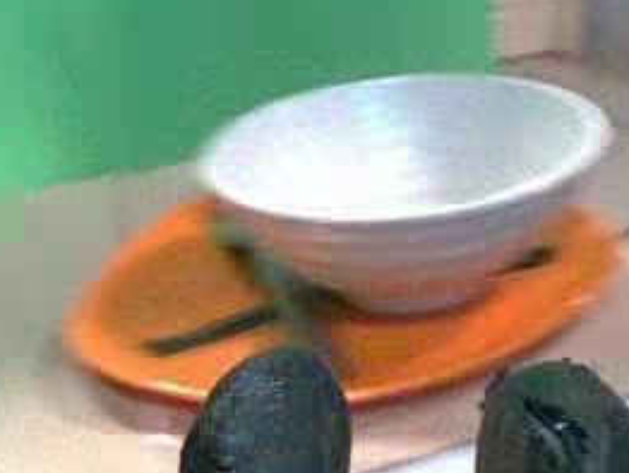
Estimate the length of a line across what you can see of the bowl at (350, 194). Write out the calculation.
Physical size ≈ 13.1 cm
Edges: (214, 194), (574, 194)
Size in the image = 574 − 214 = 360 px
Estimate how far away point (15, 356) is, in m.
0.42
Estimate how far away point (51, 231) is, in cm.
52.8
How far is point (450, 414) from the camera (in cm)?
34.0
